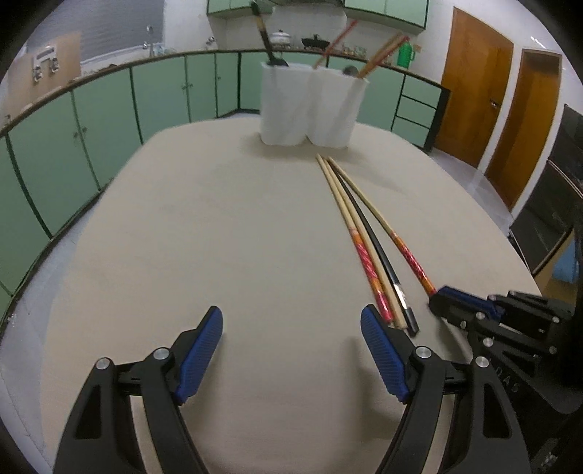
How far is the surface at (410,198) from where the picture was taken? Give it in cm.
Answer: 25 centimetres
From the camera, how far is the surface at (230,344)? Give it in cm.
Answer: 12 centimetres
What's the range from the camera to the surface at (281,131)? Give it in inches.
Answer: 11 inches
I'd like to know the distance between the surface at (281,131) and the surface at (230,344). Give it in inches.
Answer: 11 inches
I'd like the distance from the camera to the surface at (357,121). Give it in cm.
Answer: 190 centimetres
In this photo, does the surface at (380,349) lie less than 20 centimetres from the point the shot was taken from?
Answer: yes
